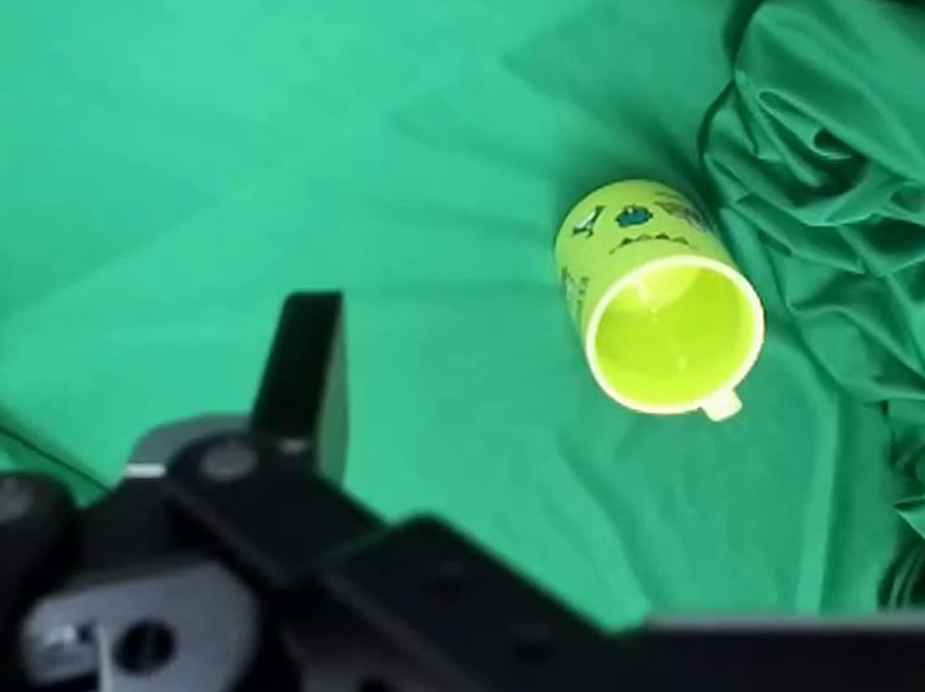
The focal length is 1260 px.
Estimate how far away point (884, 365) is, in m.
0.714
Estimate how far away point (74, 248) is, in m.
0.650
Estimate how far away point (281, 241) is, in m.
0.661
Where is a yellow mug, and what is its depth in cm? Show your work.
Position in the image: (636, 338)
Edges: (623, 181), (699, 408)
Size in pixels = √((699 − 623)² + (408 − 181)²) = 239 px
True size ≈ 12.1 cm
Distance from the camera = focal length × true size / size in pixels = 1260 × 12.1 / 239 = 63.8 cm
